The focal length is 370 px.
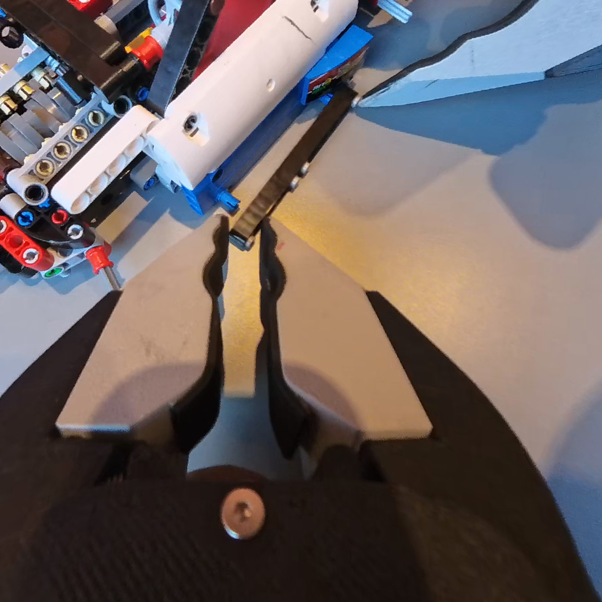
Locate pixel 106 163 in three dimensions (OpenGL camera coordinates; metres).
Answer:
(-0.058, 0.041, -0.097)

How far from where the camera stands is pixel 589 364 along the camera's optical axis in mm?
166

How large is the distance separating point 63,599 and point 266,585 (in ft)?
0.077

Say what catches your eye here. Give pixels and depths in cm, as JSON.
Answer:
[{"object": "lego car", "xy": [169, 63], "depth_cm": 9.5}, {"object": "long black plastic beam", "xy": [288, 170], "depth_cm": 14.8}, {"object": "long side panel", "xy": [264, 82], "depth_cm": 11.6}]

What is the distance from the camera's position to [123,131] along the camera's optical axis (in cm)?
9.8

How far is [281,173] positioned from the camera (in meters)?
0.147

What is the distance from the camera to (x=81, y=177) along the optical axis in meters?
0.095

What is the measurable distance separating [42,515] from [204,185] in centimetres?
10.4

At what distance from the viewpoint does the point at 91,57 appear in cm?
9.5

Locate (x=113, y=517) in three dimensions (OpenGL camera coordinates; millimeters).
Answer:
(-26, -28, -50)

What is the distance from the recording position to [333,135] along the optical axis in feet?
0.528

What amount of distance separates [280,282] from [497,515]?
6.3 cm

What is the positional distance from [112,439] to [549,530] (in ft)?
0.219

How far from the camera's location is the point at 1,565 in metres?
0.045

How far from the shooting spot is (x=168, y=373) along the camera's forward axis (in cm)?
7.3
